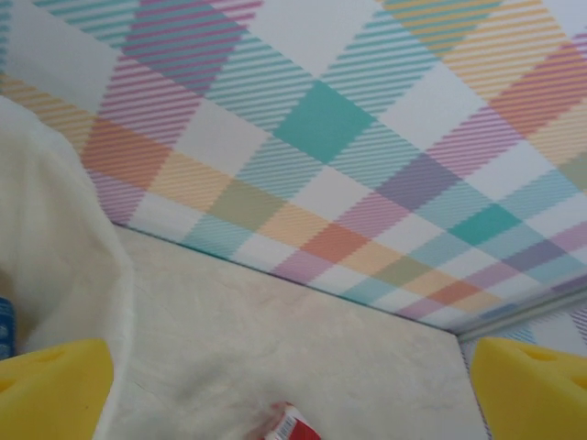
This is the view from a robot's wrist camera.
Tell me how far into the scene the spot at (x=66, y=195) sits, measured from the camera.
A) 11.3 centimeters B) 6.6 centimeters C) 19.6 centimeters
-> C)
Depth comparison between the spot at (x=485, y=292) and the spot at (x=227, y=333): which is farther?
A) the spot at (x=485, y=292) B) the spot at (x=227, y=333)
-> A)
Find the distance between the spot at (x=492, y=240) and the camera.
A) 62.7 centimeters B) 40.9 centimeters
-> A)
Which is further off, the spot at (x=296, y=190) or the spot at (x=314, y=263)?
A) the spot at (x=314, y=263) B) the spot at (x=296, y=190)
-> A)
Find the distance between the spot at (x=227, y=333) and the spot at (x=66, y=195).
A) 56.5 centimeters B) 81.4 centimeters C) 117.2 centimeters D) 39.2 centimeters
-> D)
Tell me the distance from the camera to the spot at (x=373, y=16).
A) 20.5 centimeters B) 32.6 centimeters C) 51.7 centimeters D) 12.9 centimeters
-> B)
